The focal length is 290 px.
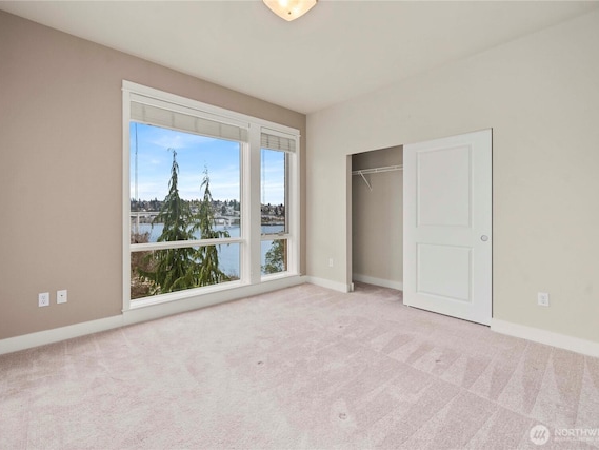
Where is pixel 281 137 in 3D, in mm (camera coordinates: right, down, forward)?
(-286, -1351, 4528)

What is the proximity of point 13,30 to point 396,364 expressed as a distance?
13.6 feet

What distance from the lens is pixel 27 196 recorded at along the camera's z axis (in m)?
2.43

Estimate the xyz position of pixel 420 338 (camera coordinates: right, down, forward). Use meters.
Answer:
(1.12, 1.05, 2.76)

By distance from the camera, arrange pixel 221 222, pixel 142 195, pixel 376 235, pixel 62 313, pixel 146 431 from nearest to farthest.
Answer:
pixel 146 431
pixel 62 313
pixel 142 195
pixel 221 222
pixel 376 235

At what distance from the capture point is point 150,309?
3.14 meters

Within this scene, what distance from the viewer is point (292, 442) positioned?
4.88 ft

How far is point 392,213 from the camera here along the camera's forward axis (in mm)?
4590

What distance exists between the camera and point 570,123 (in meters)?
2.57

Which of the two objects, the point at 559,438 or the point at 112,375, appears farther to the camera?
the point at 112,375

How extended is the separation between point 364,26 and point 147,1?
1.79 meters

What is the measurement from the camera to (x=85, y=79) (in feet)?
8.94

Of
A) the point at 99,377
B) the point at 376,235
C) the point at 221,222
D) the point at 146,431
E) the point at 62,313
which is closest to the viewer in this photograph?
the point at 146,431

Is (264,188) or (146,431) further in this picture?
(264,188)

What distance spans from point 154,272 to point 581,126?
4.39 meters

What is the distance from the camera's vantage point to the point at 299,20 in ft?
8.22

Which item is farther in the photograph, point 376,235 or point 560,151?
point 376,235

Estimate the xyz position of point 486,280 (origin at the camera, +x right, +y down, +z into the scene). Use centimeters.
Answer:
(190, 57, 305)

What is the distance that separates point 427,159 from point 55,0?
148 inches

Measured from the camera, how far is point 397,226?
4.52 meters

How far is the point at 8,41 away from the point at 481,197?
4503 mm

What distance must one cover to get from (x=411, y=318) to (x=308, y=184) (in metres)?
2.58

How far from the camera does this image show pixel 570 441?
154cm
